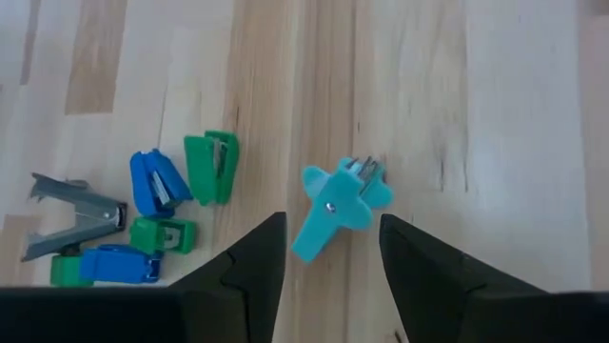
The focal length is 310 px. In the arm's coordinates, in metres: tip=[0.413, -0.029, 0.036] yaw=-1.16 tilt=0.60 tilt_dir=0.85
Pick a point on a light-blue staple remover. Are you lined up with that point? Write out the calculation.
Light-blue staple remover: at (335, 205)
Spot straight below the gripper: (341, 225)
Offset right in the image ≈ -0.002 m
Offset up in the image ≈ 0.008 m
Image right, in the arm's axes = (cos(yaw), sin(yaw)) = (cos(-1.16), sin(-1.16)) = (0.399, -0.917)
Image up, in the arm's axes = (-sin(yaw), cos(yaw)) = (0.917, 0.399)
Move = offset right × image right + offset up × image up = -0.002 × (0.399, -0.917) + 0.008 × (0.917, 0.399) = (0.007, 0.005) m
Goal = tip + move = (0.413, -0.029) + (0.007, 0.005) = (0.420, -0.024) m
Distance to move = √(0.007² + 0.005²) = 0.009 m
Lined up (within 0.02 m)? 0.009 < 0.02, so yes
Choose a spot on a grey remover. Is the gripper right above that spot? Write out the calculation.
Grey remover: at (99, 214)
Spot straight below the gripper: (341, 225)
Offset right in the image ≈ -0.151 m
Offset up in the image ≈ 0.007 m
Image right, in the arm's axes = (cos(yaw), sin(yaw)) = (cos(-1.16), sin(-1.16)) = (0.399, -0.917)
Image up, in the arm's axes = (-sin(yaw), cos(yaw)) = (0.917, 0.399)
Move = offset right × image right + offset up × image up = -0.151 × (0.399, -0.917) + 0.007 × (0.917, 0.399) = (-0.054, 0.141) m
Goal = tip + move = (0.413, -0.029) + (-0.054, 0.141) = (0.359, 0.112) m
Distance to move = √((-0.054)² + 0.141²) = 0.151 m
Lined up (within 0.02 m)? 0.151 ≥ 0.02, so no
